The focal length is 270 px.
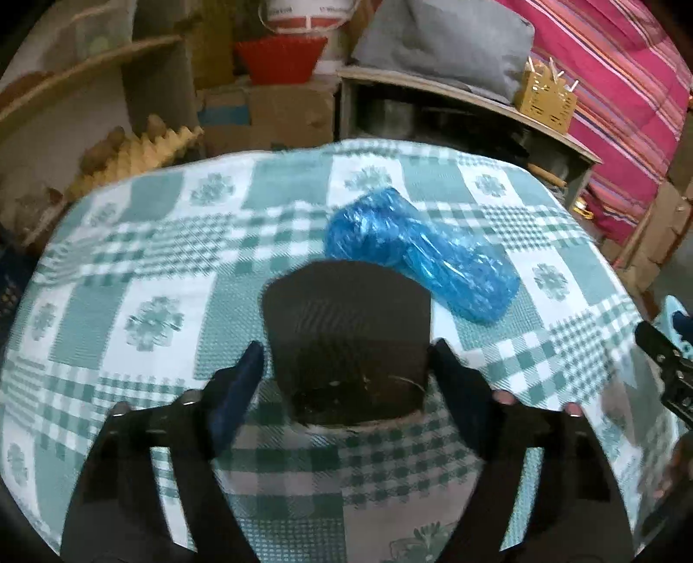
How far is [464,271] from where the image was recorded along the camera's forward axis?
0.14 metres

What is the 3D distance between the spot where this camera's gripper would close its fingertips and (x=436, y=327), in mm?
61

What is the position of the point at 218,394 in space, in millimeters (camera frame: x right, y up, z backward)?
(-41, -38, -73)

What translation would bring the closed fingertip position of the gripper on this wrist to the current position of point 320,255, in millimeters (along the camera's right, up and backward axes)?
(-18, 49, -57)

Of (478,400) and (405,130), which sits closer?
(478,400)

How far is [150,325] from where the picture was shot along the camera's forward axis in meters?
0.14

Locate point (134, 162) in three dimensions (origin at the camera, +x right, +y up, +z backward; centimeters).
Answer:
(-45.1, 24.0, -39.5)

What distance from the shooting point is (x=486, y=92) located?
51.3 cm

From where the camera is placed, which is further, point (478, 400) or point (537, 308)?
point (537, 308)

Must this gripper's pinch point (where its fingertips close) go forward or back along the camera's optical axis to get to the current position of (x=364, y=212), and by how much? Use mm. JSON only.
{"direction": "forward", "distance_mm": 26}

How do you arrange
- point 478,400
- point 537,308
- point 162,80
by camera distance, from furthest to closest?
1. point 162,80
2. point 537,308
3. point 478,400

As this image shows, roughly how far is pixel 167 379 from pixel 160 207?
0.18 meters

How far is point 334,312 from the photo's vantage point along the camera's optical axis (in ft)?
0.35

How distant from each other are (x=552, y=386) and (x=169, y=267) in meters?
0.29

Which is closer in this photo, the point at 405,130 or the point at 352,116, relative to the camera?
the point at 352,116

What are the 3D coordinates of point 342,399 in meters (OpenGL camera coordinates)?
(-0.002, -0.046, -0.091)

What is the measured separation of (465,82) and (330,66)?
15.52 inches

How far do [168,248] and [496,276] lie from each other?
0.24m

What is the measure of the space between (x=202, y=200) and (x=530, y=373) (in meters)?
0.31

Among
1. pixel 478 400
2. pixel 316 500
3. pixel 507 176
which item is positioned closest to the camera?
pixel 478 400

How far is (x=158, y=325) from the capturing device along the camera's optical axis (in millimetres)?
141

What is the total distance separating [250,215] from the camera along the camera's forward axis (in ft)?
0.70

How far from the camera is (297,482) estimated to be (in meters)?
0.10

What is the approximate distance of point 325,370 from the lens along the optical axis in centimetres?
9.2

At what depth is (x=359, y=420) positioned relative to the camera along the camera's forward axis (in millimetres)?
94

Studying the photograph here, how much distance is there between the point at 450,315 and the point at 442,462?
3.63 inches

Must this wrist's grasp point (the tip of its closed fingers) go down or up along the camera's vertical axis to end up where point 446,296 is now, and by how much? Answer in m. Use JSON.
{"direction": "up", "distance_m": 0.023}
